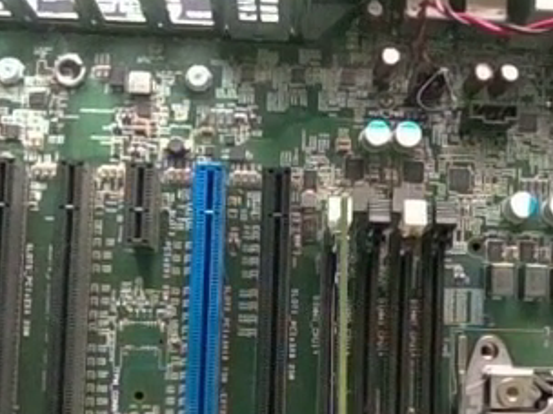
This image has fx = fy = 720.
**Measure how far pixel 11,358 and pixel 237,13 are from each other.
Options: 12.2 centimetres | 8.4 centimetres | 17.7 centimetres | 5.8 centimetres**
12.2 centimetres

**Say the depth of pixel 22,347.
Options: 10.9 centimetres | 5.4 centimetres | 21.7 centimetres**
21.7 centimetres

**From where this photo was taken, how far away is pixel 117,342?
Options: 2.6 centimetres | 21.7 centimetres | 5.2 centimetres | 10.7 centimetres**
21.7 centimetres

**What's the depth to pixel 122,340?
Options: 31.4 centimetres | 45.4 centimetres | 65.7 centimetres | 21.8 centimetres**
21.8 centimetres

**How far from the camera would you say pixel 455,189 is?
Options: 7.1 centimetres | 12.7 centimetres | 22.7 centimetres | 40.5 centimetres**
22.7 centimetres

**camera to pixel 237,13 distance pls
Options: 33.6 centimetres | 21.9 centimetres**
21.9 centimetres

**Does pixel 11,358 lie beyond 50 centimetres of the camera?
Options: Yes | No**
No

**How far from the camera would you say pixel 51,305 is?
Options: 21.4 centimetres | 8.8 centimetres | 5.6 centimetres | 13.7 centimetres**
21.4 centimetres

